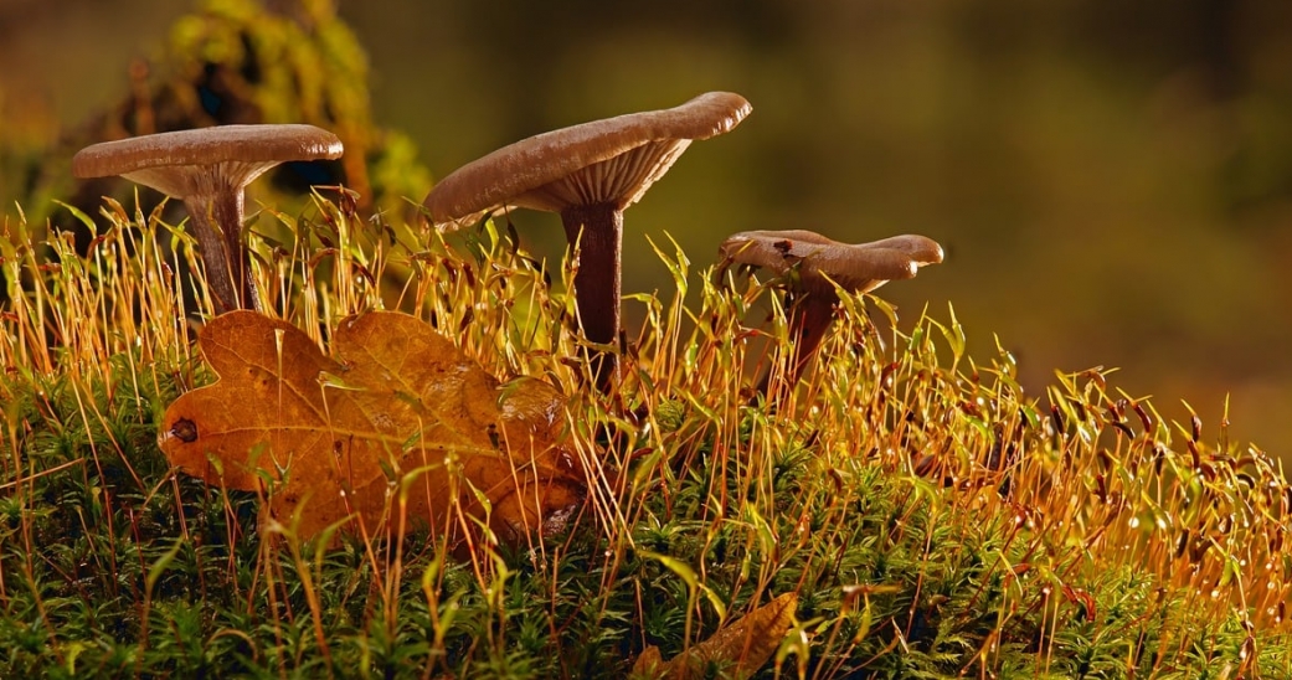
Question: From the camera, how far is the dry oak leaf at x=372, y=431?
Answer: 265 mm

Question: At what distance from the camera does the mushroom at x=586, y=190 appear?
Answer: 294 mm

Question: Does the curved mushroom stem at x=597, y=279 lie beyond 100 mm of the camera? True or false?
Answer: True

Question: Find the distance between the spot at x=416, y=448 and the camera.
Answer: 266 mm

